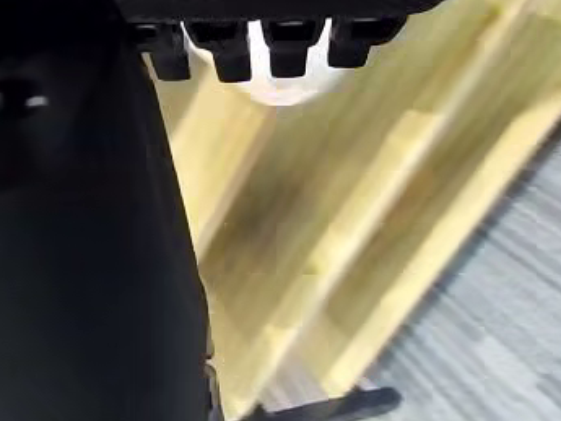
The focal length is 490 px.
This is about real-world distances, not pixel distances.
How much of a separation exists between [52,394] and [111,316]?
0.038ft

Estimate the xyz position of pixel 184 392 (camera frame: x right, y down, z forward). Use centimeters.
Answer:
(-1.5, 2.7, 7.8)

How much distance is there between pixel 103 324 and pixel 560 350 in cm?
64.2

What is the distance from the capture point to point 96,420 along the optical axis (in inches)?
2.65

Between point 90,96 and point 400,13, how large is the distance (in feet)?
0.148

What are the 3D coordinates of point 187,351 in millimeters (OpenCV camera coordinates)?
(-14, 21, 77)

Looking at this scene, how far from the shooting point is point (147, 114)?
0.206ft

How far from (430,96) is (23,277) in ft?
1.224

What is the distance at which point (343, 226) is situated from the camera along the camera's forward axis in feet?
1.413

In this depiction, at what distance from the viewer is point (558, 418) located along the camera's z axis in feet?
1.944

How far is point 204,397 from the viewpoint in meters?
0.083

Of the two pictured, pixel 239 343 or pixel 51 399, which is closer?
pixel 51 399

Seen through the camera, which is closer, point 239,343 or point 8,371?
point 8,371

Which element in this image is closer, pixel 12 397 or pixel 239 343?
pixel 12 397

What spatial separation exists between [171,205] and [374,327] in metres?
0.586

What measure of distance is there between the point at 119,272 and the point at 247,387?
45.3 cm

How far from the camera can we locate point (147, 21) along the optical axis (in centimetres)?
6.5

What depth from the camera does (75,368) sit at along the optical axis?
62mm

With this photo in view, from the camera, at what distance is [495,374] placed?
639 millimetres

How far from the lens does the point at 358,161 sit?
419 mm

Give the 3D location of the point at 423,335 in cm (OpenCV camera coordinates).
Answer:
(18.7, 16.2, 69.7)

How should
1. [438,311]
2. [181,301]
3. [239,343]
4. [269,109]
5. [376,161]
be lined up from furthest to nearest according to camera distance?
[438,311], [239,343], [376,161], [269,109], [181,301]

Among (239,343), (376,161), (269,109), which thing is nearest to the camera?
(269,109)
